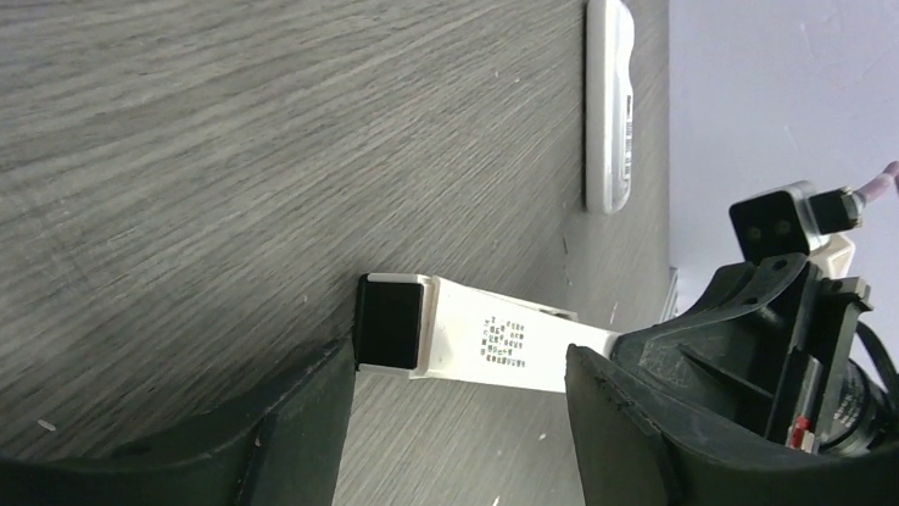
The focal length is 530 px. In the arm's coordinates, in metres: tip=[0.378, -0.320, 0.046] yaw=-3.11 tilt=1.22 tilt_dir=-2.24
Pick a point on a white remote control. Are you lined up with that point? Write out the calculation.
White remote control: at (612, 23)
Going straight down, the gripper lands at: (436, 349)
Offset right in the image ≈ 0.195 m
Offset up in the image ≈ 0.162 m
Image right, in the arm's axes = (cos(yaw), sin(yaw)) = (cos(-3.11), sin(-3.11)) = (-1.000, -0.032)
Image up, in the arm's axes = (-sin(yaw), cos(yaw)) = (0.032, -1.000)
Move = offset right × image right + offset up × image up = 0.195 × (-1.000, -0.032) + 0.162 × (0.032, -1.000) = (-0.190, -0.168) m
New position = tip + move = (0.378, -0.320) + (-0.190, -0.168) = (0.188, -0.488) m
Distance to move = √((-0.190)² + (-0.168)²) = 0.254 m
Lined up (within 0.02 m)? 0.254 ≥ 0.02, so no
